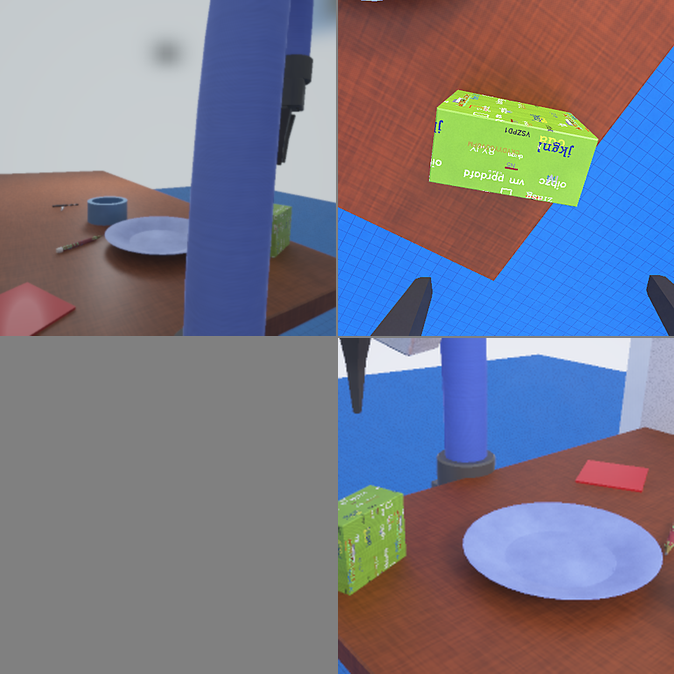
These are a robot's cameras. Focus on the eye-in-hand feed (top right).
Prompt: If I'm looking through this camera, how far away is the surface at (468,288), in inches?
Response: 50.6 in

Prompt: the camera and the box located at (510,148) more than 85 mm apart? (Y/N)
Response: Y

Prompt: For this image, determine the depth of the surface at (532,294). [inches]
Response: 51.2 in

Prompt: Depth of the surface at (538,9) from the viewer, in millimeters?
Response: 201 mm

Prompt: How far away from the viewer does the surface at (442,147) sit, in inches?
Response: 6.2 in

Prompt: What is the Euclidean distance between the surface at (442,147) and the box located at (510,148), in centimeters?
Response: 3.6 cm

